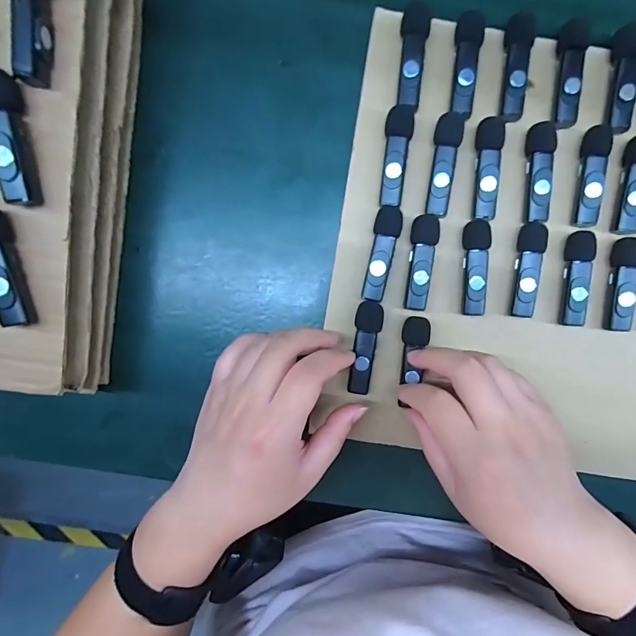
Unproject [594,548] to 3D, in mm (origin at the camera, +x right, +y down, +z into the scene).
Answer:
(158, 132, 208)

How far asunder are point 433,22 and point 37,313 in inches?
12.08

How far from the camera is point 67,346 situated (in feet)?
0.830

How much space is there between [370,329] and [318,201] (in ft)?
0.326

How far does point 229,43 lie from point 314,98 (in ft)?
0.232

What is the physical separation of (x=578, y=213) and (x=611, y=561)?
0.219m

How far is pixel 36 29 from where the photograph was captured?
216 millimetres

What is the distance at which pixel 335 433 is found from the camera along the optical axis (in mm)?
248

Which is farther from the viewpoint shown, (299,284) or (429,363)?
(299,284)

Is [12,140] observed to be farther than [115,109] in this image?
No

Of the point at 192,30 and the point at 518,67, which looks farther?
the point at 192,30

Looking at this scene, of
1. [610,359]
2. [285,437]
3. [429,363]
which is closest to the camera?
[285,437]

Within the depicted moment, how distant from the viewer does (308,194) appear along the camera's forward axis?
0.289 metres

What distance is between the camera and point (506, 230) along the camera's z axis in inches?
10.90

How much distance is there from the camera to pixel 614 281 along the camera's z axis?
264mm

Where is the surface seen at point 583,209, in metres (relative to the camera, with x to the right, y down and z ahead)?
(0.184, -0.074, 0.262)

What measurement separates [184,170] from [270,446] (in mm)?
200

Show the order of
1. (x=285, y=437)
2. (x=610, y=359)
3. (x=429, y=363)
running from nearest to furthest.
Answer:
1. (x=285, y=437)
2. (x=429, y=363)
3. (x=610, y=359)

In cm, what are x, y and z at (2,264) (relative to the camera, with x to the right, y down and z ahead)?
(-16.7, -2.8, 22.6)

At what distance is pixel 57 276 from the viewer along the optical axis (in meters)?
0.236

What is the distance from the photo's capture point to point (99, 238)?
264 mm

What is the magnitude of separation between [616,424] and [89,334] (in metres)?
0.377

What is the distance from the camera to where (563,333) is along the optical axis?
10.77 inches
